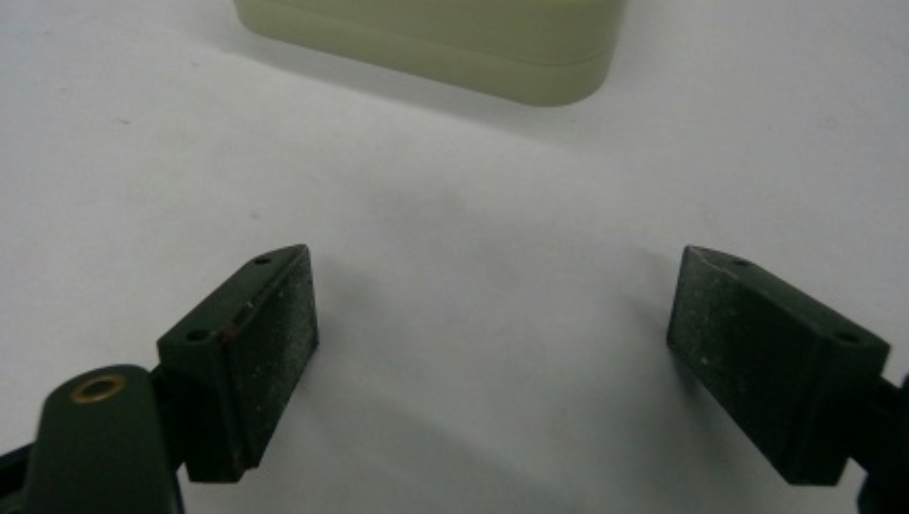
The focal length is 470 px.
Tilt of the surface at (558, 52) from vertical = 6°
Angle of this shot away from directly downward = 27°
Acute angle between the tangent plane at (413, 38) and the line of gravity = 4°
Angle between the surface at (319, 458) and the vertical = 90°
